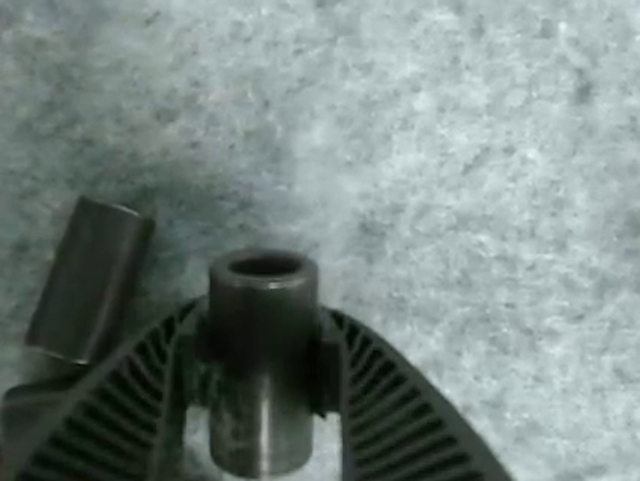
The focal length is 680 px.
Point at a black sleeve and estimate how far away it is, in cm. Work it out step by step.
Position in the image: (263, 352)
Endpoints: (265, 250), (265, 478)
Apparent span = 478 - 250 = 228 px
Real span: about 3.9 cm
Depth = focal length * real span / apparent span = 680 * 3.9 / 228 = 11.6 cm
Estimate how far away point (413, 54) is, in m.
0.16
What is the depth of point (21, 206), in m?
0.15
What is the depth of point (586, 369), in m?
0.15
